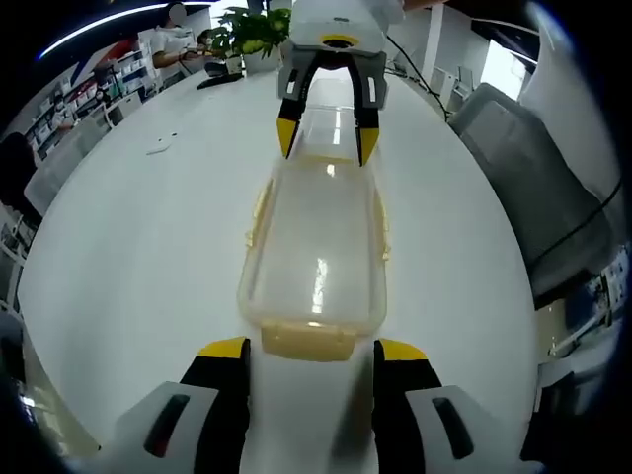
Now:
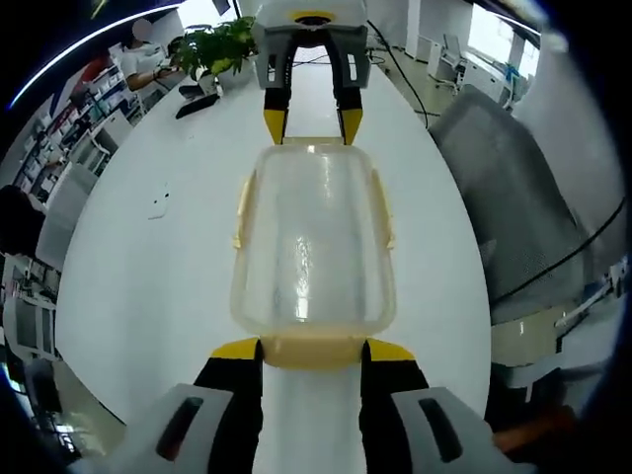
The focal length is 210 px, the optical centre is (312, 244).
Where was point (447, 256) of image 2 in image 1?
[486, 215]
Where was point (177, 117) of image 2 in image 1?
[198, 87]
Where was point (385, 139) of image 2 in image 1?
[410, 118]
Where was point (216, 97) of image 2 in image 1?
[240, 76]
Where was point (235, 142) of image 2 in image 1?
[258, 101]
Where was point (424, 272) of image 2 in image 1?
[468, 223]
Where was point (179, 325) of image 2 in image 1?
[142, 256]
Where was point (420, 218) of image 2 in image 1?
[453, 177]
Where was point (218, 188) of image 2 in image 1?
[235, 127]
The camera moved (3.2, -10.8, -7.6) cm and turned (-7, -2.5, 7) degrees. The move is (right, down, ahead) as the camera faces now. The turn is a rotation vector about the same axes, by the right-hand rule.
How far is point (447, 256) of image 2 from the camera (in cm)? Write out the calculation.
Same point in image 1: (486, 215)
Lens distortion: too large to triangulate
Depth: about 26.3 cm
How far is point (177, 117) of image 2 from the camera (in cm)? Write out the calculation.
Same point in image 1: (198, 87)
Lens distortion: too large to triangulate
Depth: about 53.2 cm
